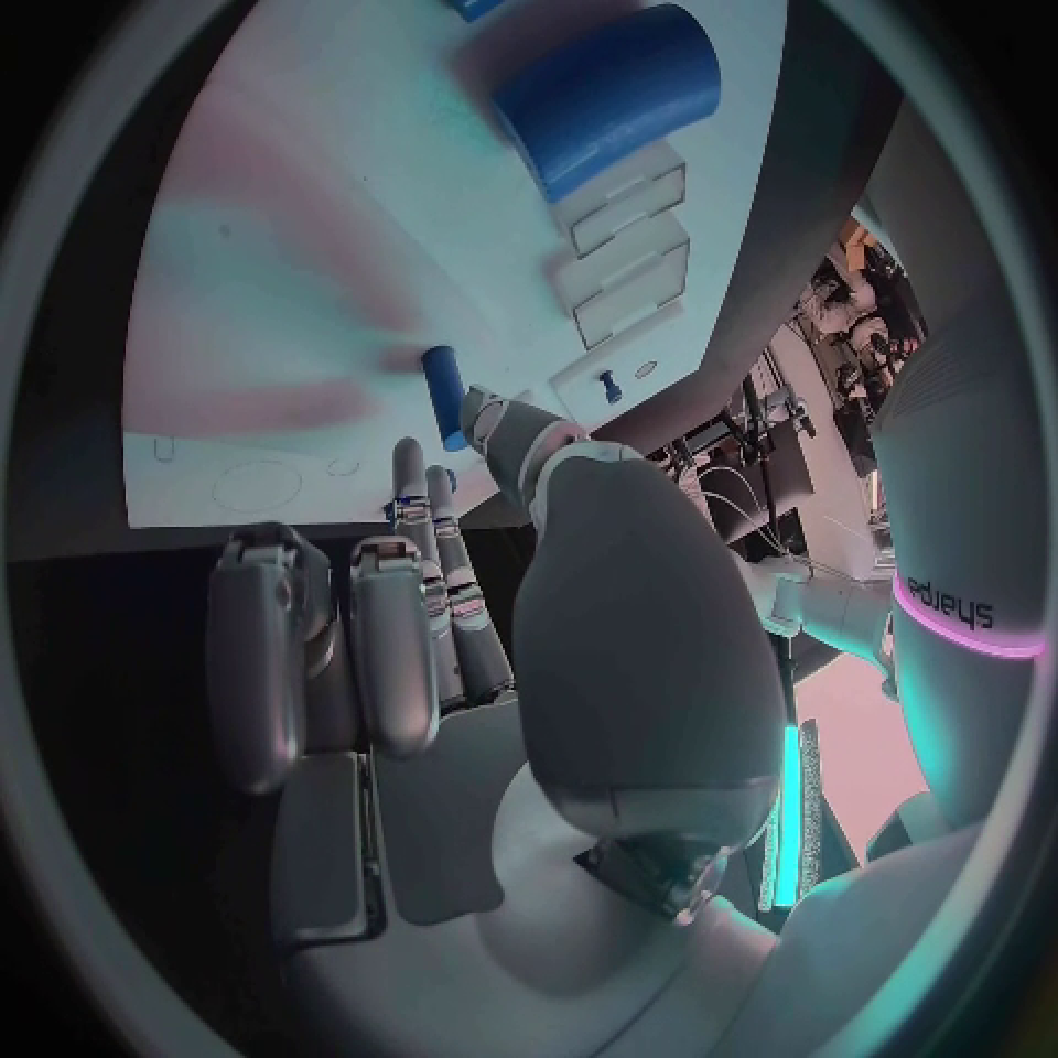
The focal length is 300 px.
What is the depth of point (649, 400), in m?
0.353
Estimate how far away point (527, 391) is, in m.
0.215
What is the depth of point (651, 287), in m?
0.131
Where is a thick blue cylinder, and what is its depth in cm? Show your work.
Position in the image: (439, 364)
Opposite edges: (435, 347), (460, 447)
Apparent size = √((460 - 435)² + (447 - 347)²) = 103 px
Physical size ≈ 4.5 cm
Distance = focal length × physical size / apparent size = 300 × 4.5 / 103 = 13.1 cm
